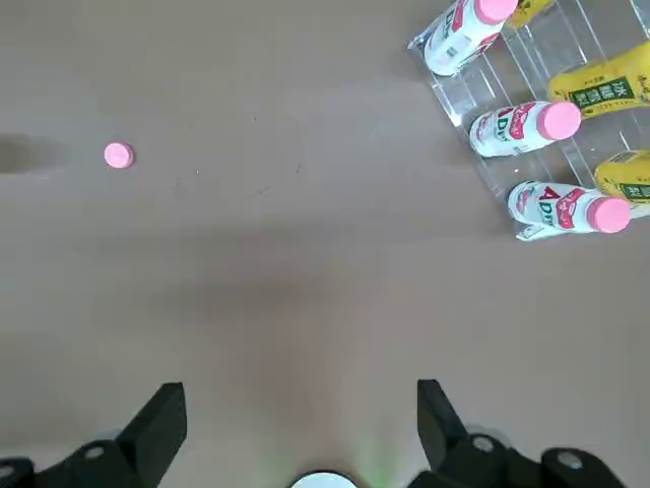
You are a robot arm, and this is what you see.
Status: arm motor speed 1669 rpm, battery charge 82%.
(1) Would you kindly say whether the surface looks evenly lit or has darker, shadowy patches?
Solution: It has darker, shadowy patches
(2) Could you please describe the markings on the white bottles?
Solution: Pink and green printed labels
(3) How much farther into the scene does the point at x=142, y=247 lie than the point at x=547, y=218?
Solution: Approximately 13 cm.
(4) So how far is the pink-capped white racked bottles located at x=554, y=206 from the point at x=204, y=438?
Solution: Approximately 69 cm.
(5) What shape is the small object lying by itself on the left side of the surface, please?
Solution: Round
(6) Find the depth of the pink-capped white racked bottles located at x=554, y=206.
Solution: Approximately 50 cm.
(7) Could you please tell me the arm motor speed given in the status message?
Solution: The arm motor speed is 1669 rpm.
